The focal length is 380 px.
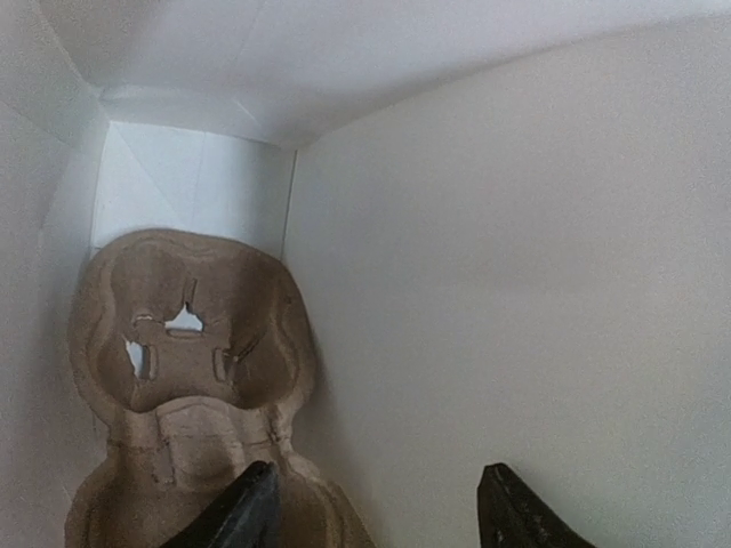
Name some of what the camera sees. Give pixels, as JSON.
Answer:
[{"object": "moulded pulp carrier", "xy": [189, 343]}]

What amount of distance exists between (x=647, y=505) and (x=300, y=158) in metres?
0.214

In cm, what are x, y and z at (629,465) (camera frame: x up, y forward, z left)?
(-3.9, 6.4, -5.5)

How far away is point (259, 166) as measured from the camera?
0.205 meters

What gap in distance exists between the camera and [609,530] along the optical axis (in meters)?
0.064

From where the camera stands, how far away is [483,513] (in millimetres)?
89

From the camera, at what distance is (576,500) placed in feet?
0.234

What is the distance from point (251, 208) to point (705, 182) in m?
0.204

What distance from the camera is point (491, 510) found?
0.083 metres

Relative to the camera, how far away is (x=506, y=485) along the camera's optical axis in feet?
0.255

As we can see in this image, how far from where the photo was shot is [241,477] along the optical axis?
80mm

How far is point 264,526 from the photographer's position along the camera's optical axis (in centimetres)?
8.3

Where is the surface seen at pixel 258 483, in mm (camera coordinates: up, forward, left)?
(-48, 81, 28)
